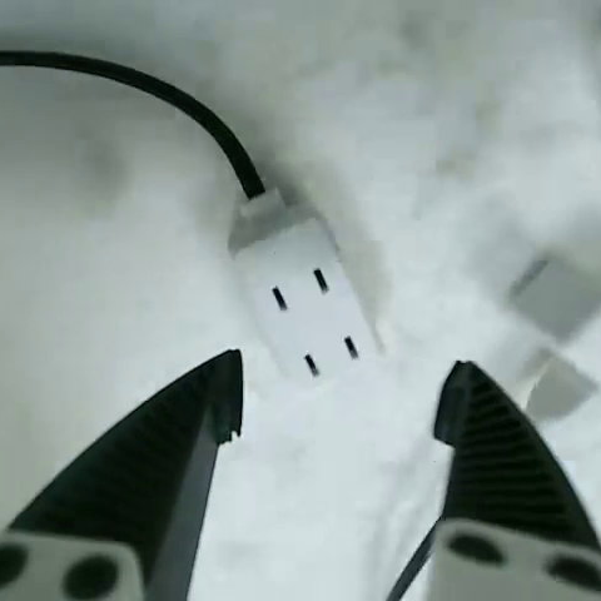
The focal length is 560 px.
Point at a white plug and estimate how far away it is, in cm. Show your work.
Pixel: (298, 291)
Opposite edges: (259, 196), (334, 374)
Size in the image = sqrt((334 - 259)**2 + (374 - 196)**2) = 193 px
True size ~ 5.7 cm
Depth = focal length * true size / size in the image = 560 * 5.7 / 193 = 16.5 cm
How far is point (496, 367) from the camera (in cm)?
18.4
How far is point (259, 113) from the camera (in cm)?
14.7
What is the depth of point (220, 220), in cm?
15.7
